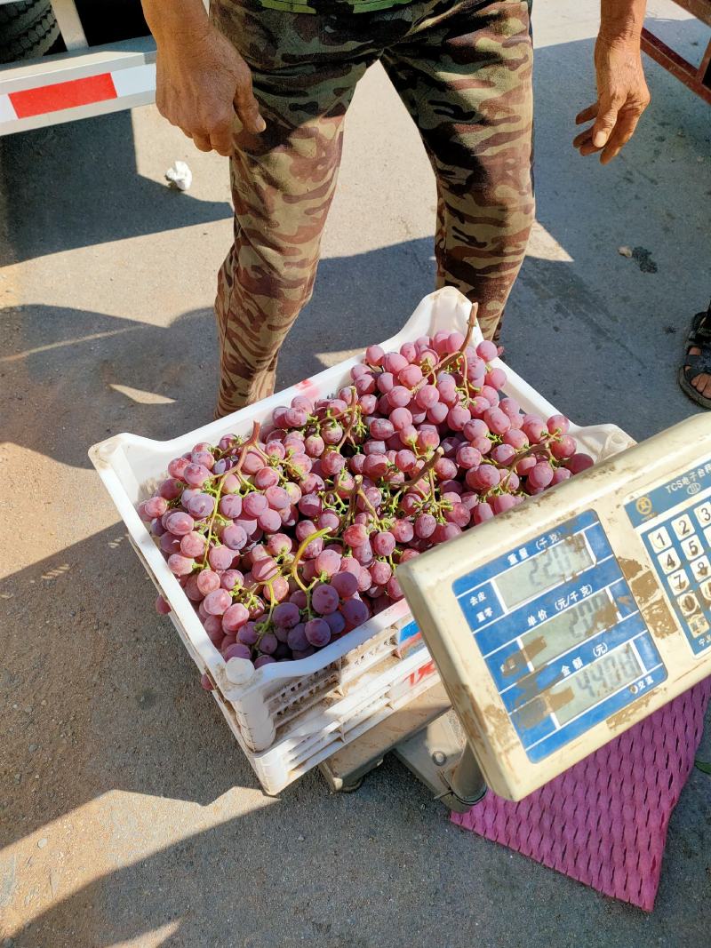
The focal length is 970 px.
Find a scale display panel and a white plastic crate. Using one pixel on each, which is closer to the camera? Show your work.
Scale display panel: pixel (560, 633), depth ≈ 69.0 cm
White plastic crate: pixel (351, 663), depth ≈ 93.5 cm
Depths: 69.0 < 93.5
Closer: scale display panel
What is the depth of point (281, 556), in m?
0.961
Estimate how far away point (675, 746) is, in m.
1.195
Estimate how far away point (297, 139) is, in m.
1.047
